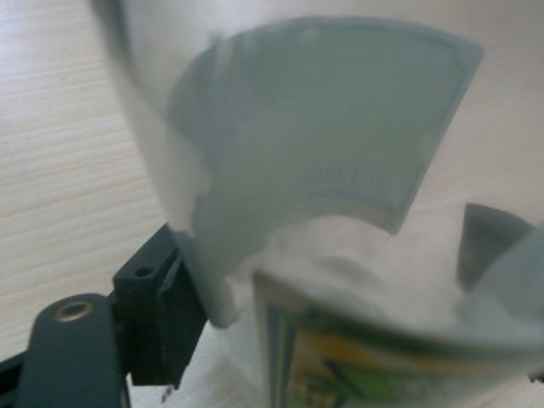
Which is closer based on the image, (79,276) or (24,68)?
(79,276)

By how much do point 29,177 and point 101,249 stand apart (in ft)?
0.18

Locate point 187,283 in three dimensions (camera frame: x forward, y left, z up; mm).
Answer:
(76, 17, -16)

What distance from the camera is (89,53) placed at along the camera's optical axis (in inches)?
9.38

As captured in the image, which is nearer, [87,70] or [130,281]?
[130,281]

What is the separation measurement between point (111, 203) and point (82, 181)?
0.067 feet

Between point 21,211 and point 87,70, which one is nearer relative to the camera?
point 21,211

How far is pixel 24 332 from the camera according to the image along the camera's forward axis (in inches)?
5.27

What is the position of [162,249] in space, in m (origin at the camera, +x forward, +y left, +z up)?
(0.076, 0.022, -0.009)

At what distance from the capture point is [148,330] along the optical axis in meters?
0.07

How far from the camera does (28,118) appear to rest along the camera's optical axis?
20.1 centimetres

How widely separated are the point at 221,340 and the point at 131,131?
131 millimetres

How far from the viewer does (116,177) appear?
0.579 ft

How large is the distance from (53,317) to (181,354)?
0.02 m

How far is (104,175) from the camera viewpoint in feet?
0.58

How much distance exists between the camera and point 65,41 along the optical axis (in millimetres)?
246

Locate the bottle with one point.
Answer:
(328, 153)

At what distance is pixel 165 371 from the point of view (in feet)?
0.23
